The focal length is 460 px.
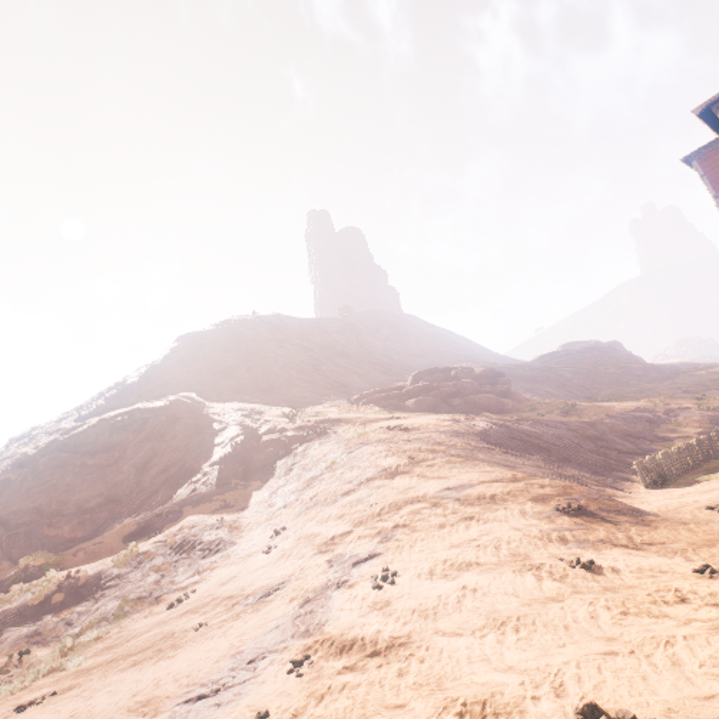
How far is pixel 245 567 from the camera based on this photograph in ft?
44.8

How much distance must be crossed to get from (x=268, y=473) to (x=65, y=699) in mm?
12180

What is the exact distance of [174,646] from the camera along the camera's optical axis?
10000mm

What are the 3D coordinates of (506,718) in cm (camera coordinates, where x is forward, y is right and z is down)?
(499, 146, 361)

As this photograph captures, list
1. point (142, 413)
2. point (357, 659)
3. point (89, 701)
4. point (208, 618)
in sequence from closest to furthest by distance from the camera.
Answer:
point (357, 659), point (89, 701), point (208, 618), point (142, 413)

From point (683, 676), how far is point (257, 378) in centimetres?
3611

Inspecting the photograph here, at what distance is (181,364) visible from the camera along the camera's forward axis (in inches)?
1666

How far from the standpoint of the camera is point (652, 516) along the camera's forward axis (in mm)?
11321

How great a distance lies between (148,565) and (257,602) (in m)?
7.10

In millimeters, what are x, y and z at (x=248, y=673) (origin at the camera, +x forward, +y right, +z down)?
(7521, -1771, 4912)

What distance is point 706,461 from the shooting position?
778 inches

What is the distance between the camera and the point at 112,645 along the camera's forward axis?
39.2 feet

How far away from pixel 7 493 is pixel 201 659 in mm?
22105

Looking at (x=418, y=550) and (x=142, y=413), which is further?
(x=142, y=413)

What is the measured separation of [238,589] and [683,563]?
32.2 feet

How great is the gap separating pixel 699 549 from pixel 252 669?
27.2 feet

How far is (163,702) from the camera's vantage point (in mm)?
7513

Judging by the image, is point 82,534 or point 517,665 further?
point 82,534

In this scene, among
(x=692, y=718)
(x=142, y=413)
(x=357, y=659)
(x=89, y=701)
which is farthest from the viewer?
(x=142, y=413)

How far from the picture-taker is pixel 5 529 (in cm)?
2227

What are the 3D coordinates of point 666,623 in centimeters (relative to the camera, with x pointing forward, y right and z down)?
(637, 395, 340)

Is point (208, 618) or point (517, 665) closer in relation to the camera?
point (517, 665)

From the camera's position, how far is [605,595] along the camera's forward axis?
7.47m
